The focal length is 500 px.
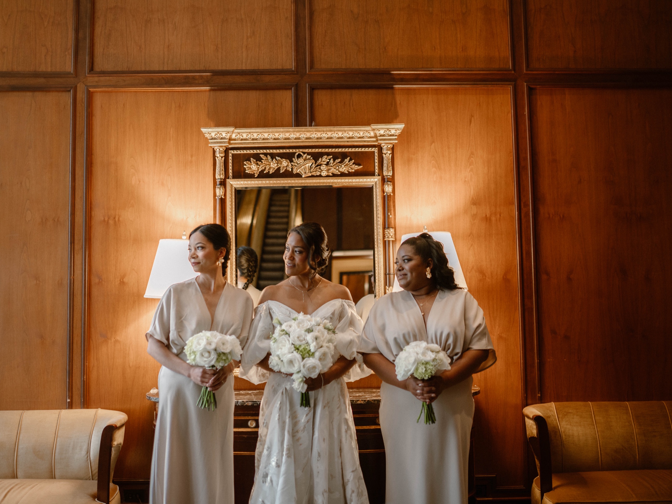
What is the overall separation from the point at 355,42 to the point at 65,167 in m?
2.61

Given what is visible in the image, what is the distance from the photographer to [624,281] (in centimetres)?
417

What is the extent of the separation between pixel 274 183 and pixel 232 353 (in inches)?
65.6

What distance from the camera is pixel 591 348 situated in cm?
412

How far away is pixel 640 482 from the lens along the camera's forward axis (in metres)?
3.23

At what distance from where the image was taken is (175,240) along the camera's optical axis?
365 centimetres

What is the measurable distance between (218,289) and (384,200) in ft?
5.17

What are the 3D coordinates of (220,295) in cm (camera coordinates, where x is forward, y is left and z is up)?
(310, 72, -27)

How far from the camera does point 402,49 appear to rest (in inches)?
167

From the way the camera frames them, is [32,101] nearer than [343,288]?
No

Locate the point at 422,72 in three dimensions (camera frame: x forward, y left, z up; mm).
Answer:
(4191, -716, 1496)

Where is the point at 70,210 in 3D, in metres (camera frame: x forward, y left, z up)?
(4.02, 2.15, 0.33)

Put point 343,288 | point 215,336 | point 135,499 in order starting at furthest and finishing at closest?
point 135,499
point 343,288
point 215,336

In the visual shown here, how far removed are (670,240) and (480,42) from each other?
2.28 metres

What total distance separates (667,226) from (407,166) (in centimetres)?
221

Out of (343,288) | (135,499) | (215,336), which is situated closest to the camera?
(215,336)

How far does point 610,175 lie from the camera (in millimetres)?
4231

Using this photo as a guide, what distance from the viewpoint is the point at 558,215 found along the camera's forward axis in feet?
13.8

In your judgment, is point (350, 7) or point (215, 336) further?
point (350, 7)

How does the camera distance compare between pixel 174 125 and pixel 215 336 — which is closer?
pixel 215 336

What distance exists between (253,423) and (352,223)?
165 cm

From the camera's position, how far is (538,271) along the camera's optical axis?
415cm

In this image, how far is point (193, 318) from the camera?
2.94 m
